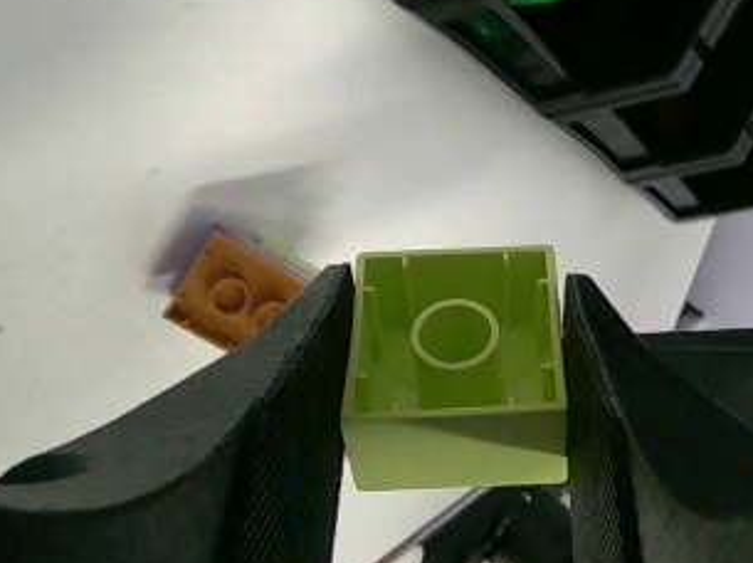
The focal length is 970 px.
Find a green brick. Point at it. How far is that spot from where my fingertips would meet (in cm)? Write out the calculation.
Where the fingertips would meet: at (459, 281), depth ≈ 14.9 cm
Green brick: at (455, 401), depth ≈ 13.9 cm
Forward = object depth - fingertip depth = 13.9 - 14.9 = -1.0 cm
Right of the fingertips ≈ 0.0 cm
Down from the fingertips ≈ 1.6 cm
Total distance = sqrt(forward^2 + right^2 + down^2) = sqrt((-1.0)^2 + 0.0^2 + 1.6^2) = 1.9 cm
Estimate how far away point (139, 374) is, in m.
0.342
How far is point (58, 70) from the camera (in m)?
0.262
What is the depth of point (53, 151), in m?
0.272
